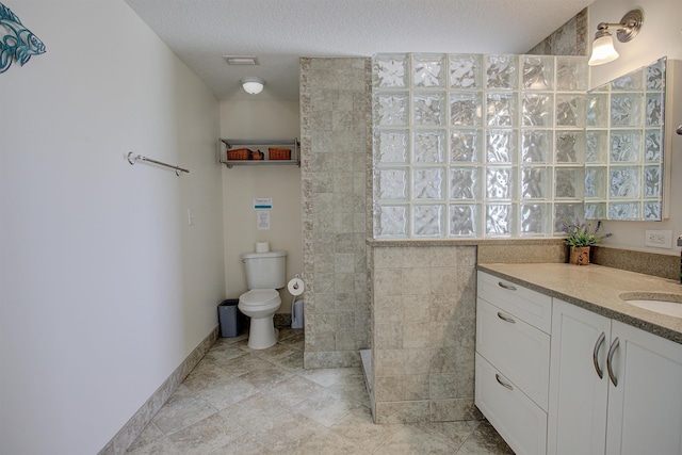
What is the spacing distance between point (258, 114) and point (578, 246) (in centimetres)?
296

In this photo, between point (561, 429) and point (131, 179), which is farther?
point (131, 179)

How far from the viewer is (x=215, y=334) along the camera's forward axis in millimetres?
2859

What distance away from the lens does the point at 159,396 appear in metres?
1.86

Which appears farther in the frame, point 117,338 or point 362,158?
point 362,158

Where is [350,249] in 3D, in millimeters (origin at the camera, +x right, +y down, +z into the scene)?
(74, 182, 2412)

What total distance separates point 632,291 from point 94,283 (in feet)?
7.39

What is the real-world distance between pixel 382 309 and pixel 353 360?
3.13 ft

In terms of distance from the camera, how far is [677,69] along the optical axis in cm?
130

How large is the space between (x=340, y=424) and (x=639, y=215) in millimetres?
1918

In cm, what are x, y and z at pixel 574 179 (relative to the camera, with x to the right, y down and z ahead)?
(135, -28, 171)

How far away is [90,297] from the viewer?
4.40 ft

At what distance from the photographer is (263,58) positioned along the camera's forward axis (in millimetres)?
2250

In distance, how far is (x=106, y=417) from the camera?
1413 millimetres

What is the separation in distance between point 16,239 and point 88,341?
0.56 metres

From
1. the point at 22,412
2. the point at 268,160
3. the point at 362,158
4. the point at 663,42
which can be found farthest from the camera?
the point at 268,160

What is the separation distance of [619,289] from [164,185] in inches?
97.6

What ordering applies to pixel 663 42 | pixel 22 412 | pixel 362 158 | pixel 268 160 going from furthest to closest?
1. pixel 268 160
2. pixel 362 158
3. pixel 663 42
4. pixel 22 412

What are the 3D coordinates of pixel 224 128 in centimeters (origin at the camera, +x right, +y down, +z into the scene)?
(-124, -105, 315)

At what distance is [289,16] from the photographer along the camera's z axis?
178cm

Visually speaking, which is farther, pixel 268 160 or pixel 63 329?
pixel 268 160

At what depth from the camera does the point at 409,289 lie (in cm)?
169

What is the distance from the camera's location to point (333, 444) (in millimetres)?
1568
